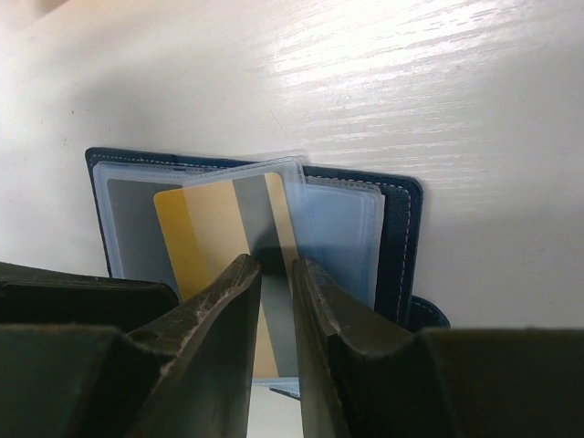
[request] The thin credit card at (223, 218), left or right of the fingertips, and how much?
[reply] 0.021 metres to the left
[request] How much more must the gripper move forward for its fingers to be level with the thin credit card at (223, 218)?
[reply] 0.018 metres
